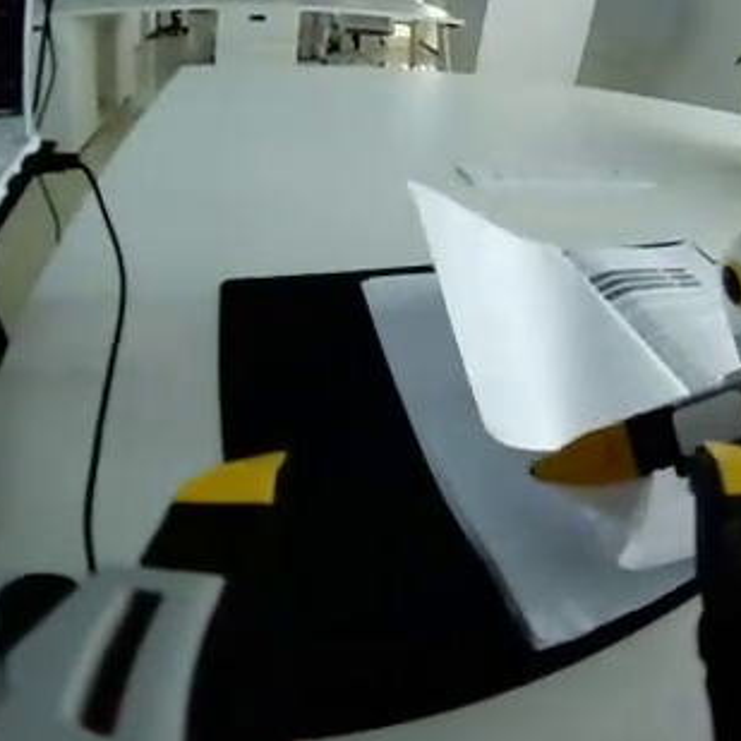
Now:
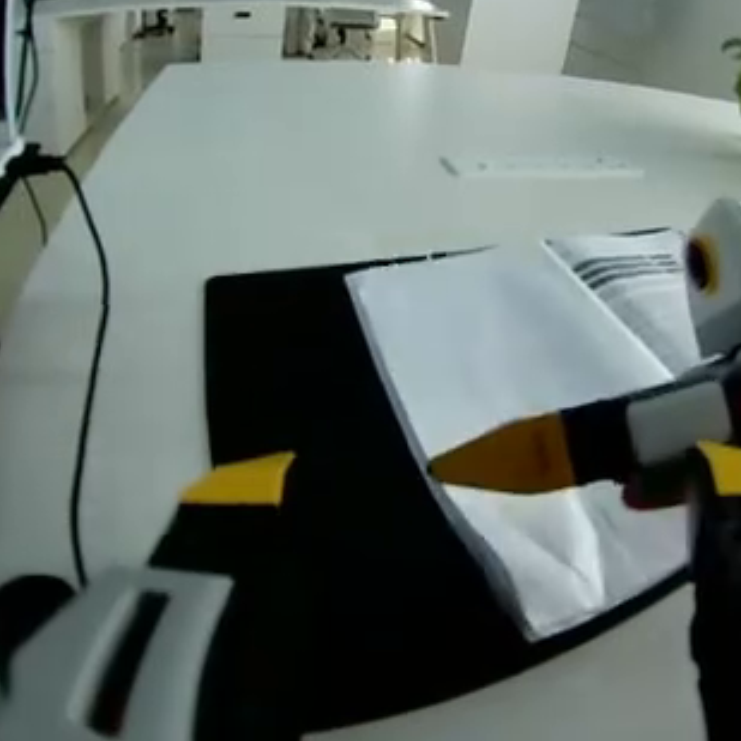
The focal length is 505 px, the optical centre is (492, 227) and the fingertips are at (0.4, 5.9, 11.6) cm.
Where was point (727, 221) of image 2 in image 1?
out of view
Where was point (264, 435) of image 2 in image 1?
[272, 436]
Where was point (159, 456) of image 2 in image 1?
[172, 456]
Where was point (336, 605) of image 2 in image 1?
[344, 610]
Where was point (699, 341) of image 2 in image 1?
[738, 350]
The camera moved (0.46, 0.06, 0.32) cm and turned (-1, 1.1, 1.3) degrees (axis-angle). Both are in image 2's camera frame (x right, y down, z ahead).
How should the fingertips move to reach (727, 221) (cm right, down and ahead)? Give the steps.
In image 1: out of view, so can't triangulate
Estimated depth ≈ 18.8 cm
Right of the camera ≈ 9.5 cm
Down from the camera ≈ -0.2 cm
From the fingertips = (right, down, depth) - fingertips = (9.5, -0.2, 18.8) - (0.4, 5.9, 11.6) = (9.1, -6.1, 7.2) cm
Between the fingers? no
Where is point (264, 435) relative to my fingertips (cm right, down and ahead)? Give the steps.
In image 1: (272, 436)
Lens distortion: too large to triangulate
Estimated depth ≈ 24.2 cm
Right of the camera ≈ -12.6 cm
Down from the camera ≈ 11.5 cm
From the fingertips = (right, down, depth) - fingertips = (-12.6, 11.5, 24.2) - (0.4, 5.9, 11.6) = (-13.0, 5.6, 12.6) cm
Between the fingers? no
